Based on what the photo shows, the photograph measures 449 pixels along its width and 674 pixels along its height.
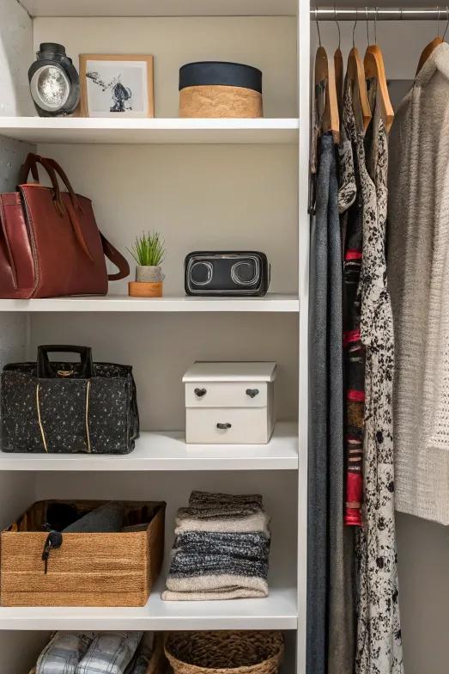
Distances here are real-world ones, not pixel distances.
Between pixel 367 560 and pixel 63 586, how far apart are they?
0.64m

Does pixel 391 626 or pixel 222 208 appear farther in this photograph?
pixel 222 208

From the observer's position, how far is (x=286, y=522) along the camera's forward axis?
2.27 metres

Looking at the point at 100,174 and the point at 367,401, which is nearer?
the point at 367,401

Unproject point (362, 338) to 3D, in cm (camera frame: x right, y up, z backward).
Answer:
(29, 0, -186)

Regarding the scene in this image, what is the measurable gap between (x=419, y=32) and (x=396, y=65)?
3.8 inches

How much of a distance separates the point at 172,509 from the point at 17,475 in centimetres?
41

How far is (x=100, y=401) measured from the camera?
1903mm

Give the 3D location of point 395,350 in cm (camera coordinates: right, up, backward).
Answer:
(37, -3, -194)

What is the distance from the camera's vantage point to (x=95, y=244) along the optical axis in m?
2.06

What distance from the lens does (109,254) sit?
208 centimetres

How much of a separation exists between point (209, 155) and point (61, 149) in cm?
36

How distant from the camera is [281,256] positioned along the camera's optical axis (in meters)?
2.25

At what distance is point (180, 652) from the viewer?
84.6 inches

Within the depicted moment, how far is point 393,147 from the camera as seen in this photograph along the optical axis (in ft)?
6.61

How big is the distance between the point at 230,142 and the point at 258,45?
287 mm

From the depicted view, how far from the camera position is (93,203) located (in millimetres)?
2275

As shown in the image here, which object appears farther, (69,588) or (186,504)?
(186,504)

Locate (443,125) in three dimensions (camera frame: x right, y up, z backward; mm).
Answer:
(442, 427, -1809)

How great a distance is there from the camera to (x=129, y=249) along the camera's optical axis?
227cm

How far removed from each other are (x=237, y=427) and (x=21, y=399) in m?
0.45
